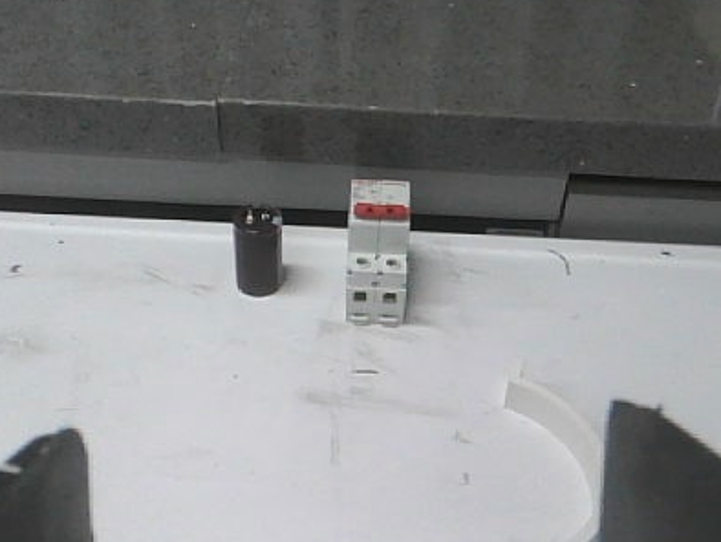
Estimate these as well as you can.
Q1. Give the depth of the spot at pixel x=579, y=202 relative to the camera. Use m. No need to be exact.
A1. 0.60 m

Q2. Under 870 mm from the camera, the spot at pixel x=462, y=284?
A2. yes

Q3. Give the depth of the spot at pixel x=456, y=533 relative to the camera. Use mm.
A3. 433 mm

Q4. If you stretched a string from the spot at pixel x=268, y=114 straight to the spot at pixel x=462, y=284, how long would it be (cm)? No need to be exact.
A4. 16 cm

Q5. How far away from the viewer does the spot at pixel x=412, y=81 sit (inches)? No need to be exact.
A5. 23 in

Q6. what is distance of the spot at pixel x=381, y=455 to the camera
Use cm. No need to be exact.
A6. 47 cm

